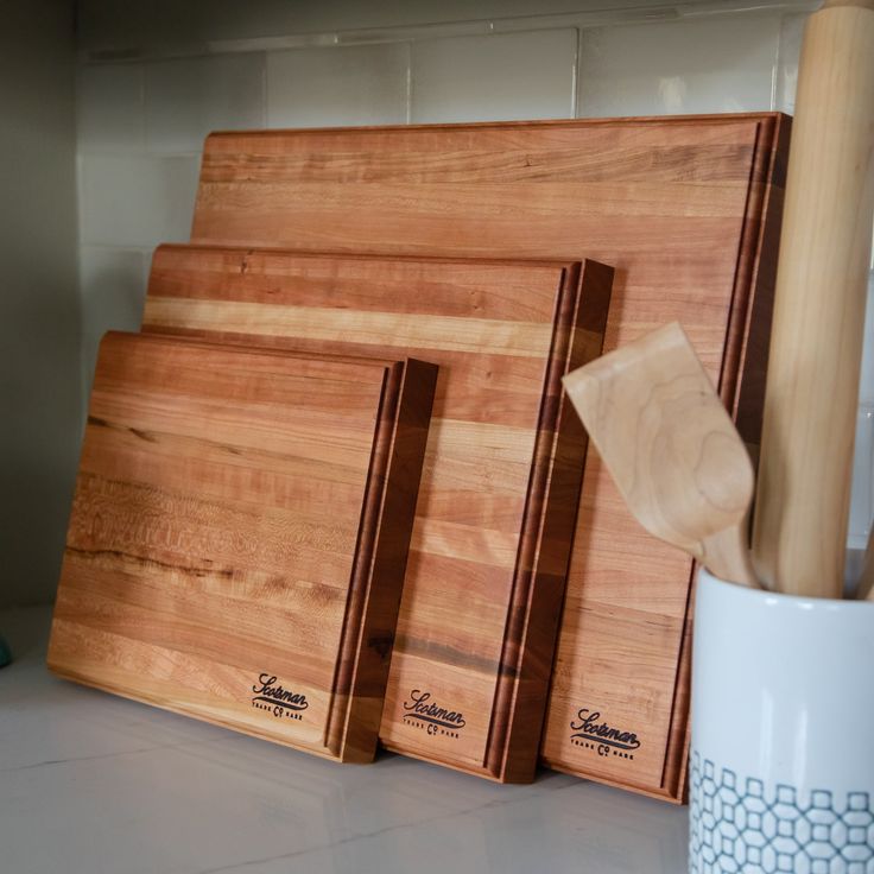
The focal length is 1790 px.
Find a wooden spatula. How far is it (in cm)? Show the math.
Location: (671, 448)
Edges: (616, 350), (745, 583)
Size in pixels = √((745 - 616)² + (583 - 350)²) = 266 px
True size ≈ 13.0 cm
Distance = focal length × true size / size in pixels = 1790 × 13.0 / 266 = 87.5 cm
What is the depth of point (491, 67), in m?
1.284
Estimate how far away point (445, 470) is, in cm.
110.2
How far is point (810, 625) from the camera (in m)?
0.875
